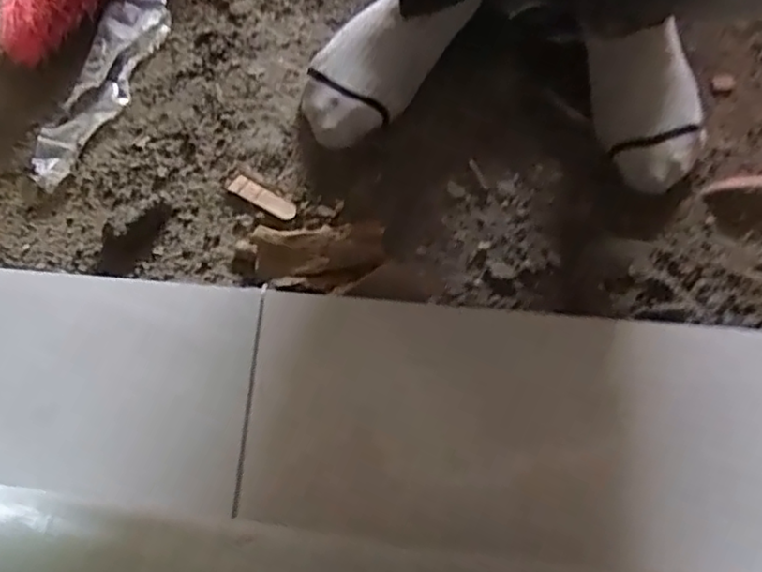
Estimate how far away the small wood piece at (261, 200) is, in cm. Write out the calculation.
Endpoints: (229, 181), (295, 218)
Actual span: about 7.0 cm
Apparent span = sqrt((295 - 229)^2 + (218 - 181)^2) = 76 px
Focal length: about 660 px
Distance = focal length * actual span / apparent span = 660 * 7.0 / 76 = 60.8 cm
